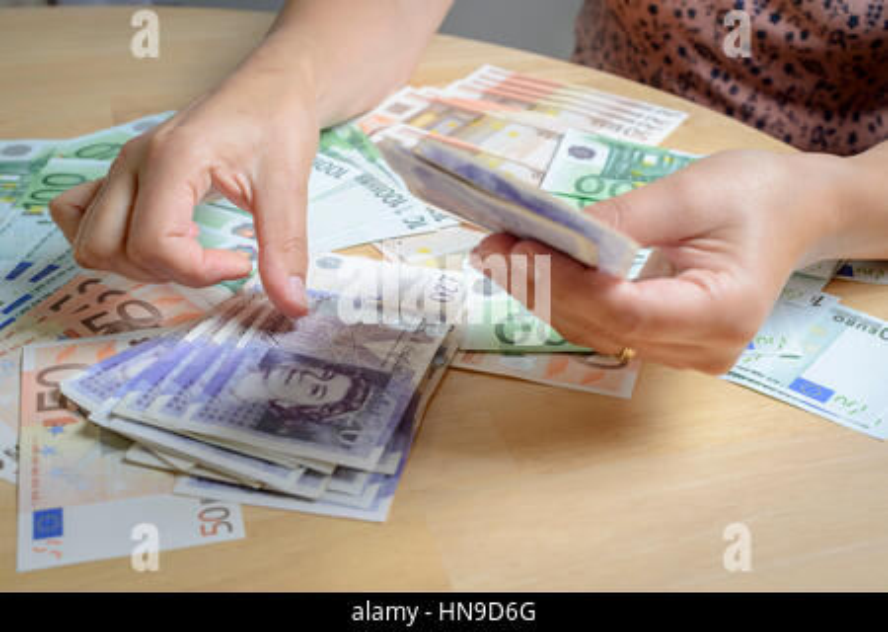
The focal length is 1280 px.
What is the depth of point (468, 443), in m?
0.598
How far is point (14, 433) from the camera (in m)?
0.590
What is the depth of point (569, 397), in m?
0.627
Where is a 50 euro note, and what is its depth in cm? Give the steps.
Location: (93, 474)
Endpoints: (22, 356), (164, 550)
Apparent span = √((164 - 22)² + (550 - 356)²) = 240 px
Actual span ≈ 10.5 cm
Distance = focal length · actual span / apparent span = 1280 · 10.5 / 240 = 56.0 cm
